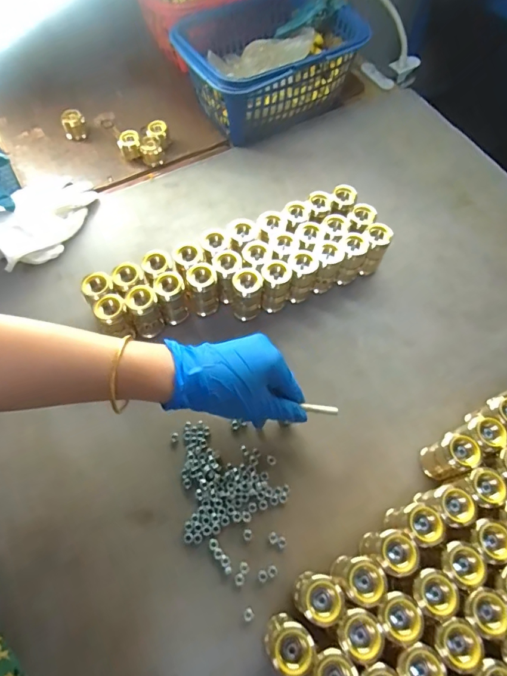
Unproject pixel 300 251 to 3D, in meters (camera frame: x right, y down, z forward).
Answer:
(0.052, -0.095, 0.455)

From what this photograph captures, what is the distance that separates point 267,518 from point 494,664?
0.621 feet

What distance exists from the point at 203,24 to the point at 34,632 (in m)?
0.738

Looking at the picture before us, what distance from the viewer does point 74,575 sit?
1.178 feet

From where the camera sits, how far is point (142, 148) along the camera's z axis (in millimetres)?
572

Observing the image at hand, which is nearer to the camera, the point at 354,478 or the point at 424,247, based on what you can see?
the point at 354,478

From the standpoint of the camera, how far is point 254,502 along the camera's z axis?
15.42 inches

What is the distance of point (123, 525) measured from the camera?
1.248 feet

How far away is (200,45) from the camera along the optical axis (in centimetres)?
60.7

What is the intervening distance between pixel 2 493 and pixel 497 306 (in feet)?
1.830

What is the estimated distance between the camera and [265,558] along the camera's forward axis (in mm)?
374

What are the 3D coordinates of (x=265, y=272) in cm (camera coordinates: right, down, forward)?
(1.2, -7.1, 44.5)

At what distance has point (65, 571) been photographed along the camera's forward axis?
360 mm

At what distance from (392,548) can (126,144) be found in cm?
57.9

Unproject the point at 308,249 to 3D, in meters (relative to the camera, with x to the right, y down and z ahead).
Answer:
(0.062, -0.099, 0.463)

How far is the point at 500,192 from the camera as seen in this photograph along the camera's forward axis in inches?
22.37

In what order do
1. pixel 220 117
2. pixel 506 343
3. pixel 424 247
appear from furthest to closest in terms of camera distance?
1. pixel 220 117
2. pixel 424 247
3. pixel 506 343

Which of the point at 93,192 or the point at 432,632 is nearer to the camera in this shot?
the point at 432,632

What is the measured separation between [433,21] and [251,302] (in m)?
1.172

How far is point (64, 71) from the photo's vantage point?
0.681 meters

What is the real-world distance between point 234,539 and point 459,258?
422 mm

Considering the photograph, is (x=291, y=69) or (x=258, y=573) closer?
(x=258, y=573)

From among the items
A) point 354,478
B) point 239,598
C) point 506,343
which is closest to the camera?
point 239,598
